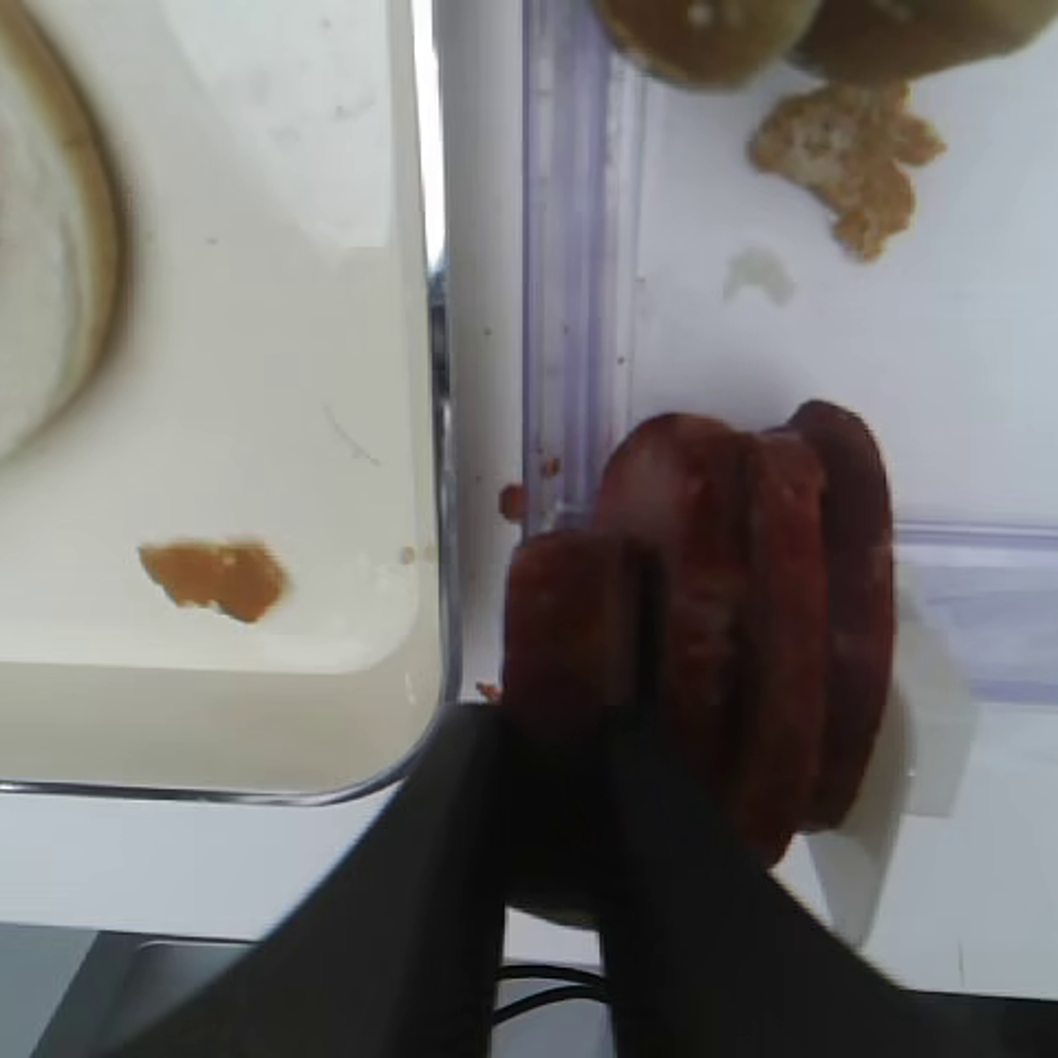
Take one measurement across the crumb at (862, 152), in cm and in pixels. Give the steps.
Real span: about 2.3 cm
Endpoints: (800, 97), (913, 198)
Span in the image = sqrt((913 - 800)^2 + (198 - 97)^2) = 152 px
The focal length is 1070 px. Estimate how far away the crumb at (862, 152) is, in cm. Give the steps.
Distance from the camera = focal length * real span / span in the image = 1070 * 2.3 / 152 = 16.2 cm
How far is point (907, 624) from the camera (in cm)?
16.8
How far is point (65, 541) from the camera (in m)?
0.193
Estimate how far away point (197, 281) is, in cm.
17.2
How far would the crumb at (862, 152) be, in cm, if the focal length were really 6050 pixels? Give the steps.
Distance from the camera = focal length * real span / span in the image = 6050 * 2.3 / 152 = 91.5 cm
